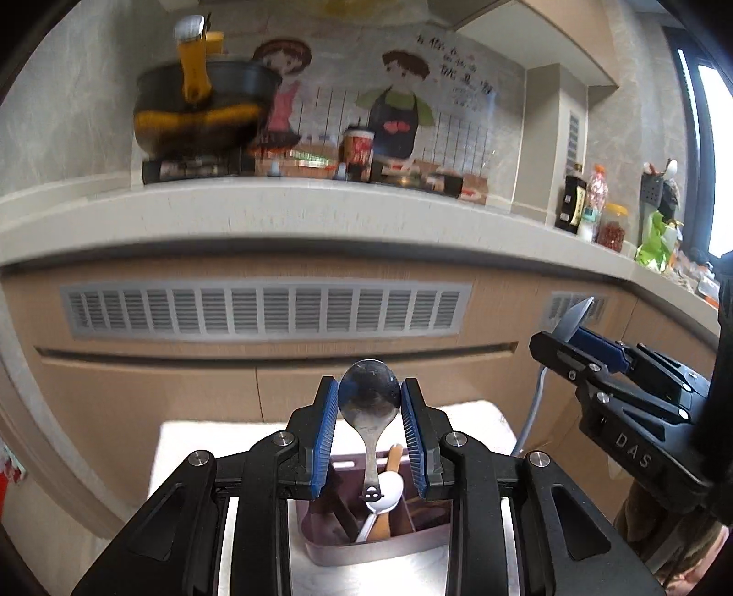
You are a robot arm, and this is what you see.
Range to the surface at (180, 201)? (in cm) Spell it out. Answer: twenty-one centimetres
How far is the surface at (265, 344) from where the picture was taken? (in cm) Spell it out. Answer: thirty-three centimetres
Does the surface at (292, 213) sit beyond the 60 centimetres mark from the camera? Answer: no
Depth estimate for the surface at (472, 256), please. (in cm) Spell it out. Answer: thirty-six centimetres
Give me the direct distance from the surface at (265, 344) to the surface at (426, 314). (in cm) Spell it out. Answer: twenty-two centimetres
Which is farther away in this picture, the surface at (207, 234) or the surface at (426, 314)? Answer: the surface at (426, 314)
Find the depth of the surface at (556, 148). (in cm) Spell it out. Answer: seventy centimetres
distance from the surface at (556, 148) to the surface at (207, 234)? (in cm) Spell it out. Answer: one hundred seven centimetres
